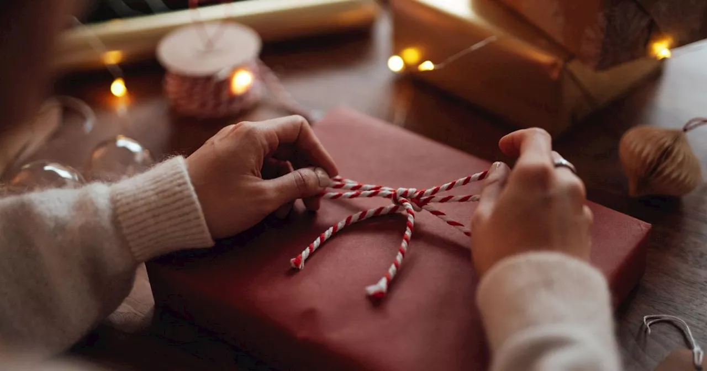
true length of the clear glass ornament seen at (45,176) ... 5.5 cm
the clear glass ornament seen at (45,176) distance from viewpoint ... 74.7 cm
